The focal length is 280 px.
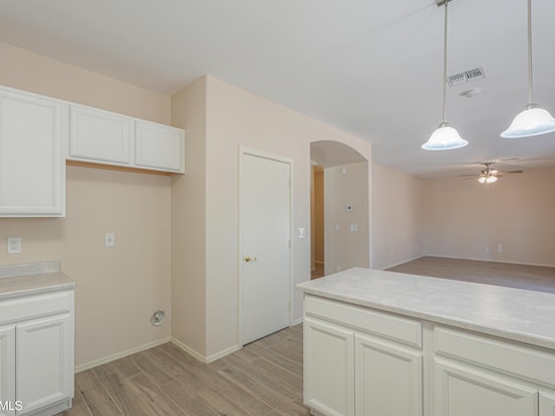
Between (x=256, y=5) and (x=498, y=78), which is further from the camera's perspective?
(x=498, y=78)

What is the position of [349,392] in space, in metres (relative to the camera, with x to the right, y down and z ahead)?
(0.43, 1.10, 1.68)

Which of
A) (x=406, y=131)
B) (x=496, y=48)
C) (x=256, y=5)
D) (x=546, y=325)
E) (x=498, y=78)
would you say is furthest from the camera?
(x=406, y=131)

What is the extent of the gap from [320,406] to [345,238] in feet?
13.1

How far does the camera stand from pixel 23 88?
2.26m

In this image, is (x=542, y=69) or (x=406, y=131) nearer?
(x=542, y=69)

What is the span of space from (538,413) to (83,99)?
363cm

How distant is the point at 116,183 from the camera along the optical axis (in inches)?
107

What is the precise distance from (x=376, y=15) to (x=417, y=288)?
6.00 feet

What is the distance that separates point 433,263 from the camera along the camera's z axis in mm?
8081

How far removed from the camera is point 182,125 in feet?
9.77

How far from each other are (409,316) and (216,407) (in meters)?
1.54

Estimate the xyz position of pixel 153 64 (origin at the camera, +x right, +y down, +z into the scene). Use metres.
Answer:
(-1.10, -1.27, 2.50)

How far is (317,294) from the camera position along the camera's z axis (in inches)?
72.2

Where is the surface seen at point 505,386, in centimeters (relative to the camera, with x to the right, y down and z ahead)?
(98, 76, 122)

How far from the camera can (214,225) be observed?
8.88 feet

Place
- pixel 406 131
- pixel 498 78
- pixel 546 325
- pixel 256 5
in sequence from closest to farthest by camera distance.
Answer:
1. pixel 546 325
2. pixel 256 5
3. pixel 498 78
4. pixel 406 131

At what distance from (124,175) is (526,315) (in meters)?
3.15

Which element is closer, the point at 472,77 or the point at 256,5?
the point at 256,5

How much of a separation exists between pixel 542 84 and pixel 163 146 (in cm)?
380

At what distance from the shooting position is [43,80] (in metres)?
2.35

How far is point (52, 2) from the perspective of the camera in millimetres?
1782

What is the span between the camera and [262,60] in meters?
2.45
